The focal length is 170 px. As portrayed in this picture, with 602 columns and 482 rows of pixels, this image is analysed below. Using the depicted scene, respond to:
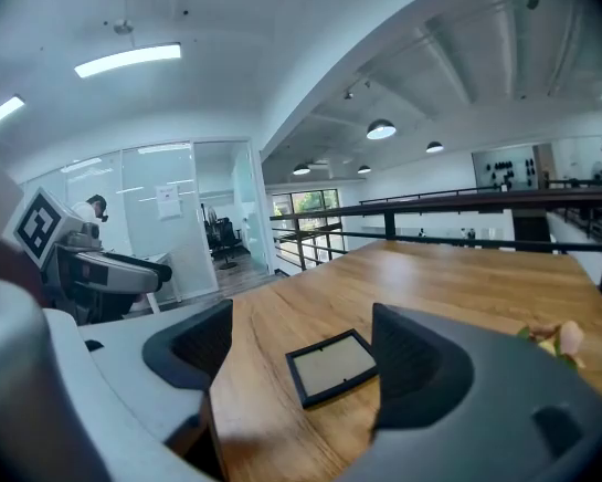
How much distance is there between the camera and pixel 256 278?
2.775m

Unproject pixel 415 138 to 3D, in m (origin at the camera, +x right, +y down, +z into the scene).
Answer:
(3.671, -3.132, 4.071)

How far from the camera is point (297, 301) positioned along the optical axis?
1.649 ft

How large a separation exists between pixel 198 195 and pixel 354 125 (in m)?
4.244

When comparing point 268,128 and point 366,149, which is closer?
point 268,128

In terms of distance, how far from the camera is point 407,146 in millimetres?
4455

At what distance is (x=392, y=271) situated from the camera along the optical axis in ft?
1.850

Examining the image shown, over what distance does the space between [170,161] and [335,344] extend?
9.230 feet

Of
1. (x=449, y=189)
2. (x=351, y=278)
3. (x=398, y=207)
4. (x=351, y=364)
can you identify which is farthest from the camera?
(x=449, y=189)

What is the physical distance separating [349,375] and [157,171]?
9.391 feet

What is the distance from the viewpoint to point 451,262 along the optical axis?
1.626 feet

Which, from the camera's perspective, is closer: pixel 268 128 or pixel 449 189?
pixel 268 128

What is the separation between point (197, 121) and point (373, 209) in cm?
271.1

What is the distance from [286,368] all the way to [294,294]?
27.6cm

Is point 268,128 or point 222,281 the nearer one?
point 268,128

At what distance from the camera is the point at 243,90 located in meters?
2.097

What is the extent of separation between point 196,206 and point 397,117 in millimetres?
5245

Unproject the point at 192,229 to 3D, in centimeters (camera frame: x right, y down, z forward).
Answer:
(-156.9, -14.2, 215.8)

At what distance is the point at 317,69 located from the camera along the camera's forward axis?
1.038 m

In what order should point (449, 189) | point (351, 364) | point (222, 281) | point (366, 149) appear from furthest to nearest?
point (366, 149), point (449, 189), point (222, 281), point (351, 364)

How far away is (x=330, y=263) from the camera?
2.472 feet

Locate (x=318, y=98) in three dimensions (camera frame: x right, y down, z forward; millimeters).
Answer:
(187, -1425, 1332)

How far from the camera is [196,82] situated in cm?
164.8
